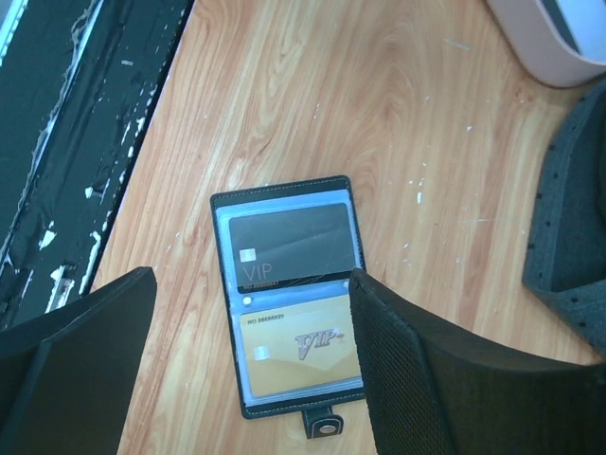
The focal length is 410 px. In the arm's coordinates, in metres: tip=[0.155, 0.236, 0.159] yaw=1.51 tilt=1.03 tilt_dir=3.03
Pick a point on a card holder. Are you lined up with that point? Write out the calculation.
Card holder: pixel (291, 253)
Where the gripper would land, going straight down: (240, 284)
Error right in the image ≈ 0.036 m
Error up in the image ≈ 0.021 m
Image right, in the arm's axes = (cos(yaw), sin(yaw)) = (cos(1.51), sin(1.51)) = (0.061, 0.998)
Image up, in the arm's axes = (-sin(yaw), cos(yaw)) = (-0.998, 0.061)
Move = error right · image right + error up · image up = 0.036 · (0.061, 0.998) + 0.021 · (-0.998, 0.061) = (-0.019, 0.037) m
Target = tip + move = (0.155, 0.236) + (-0.019, 0.037) = (0.136, 0.273) m
Length of the move = √((-0.019)² + 0.037²) = 0.042 m
Lined up (within 0.02 m)? 0.042 ≥ 0.02, so no
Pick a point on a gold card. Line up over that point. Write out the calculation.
Gold card: pixel (295, 336)
Where the gripper would land, going straight down: (240, 284)
Error right in the image ≈ 0.038 m
Error up in the image ≈ -0.035 m
Image right, in the arm's axes = (cos(yaw), sin(yaw)) = (cos(1.51), sin(1.51)) = (0.061, 0.998)
Image up, in the arm's axes = (-sin(yaw), cos(yaw)) = (-0.998, 0.061)
Move = error right · image right + error up · image up = 0.038 · (0.061, 0.998) + (-0.035) · (-0.998, 0.061) = (0.037, 0.036) m
Target = tip + move = (0.155, 0.236) + (0.037, 0.036) = (0.192, 0.272) m
Length of the move = √(0.037² + 0.036²) = 0.052 m
Lined up before the move (within 0.02 m)? 0.052 ≥ 0.02, so no
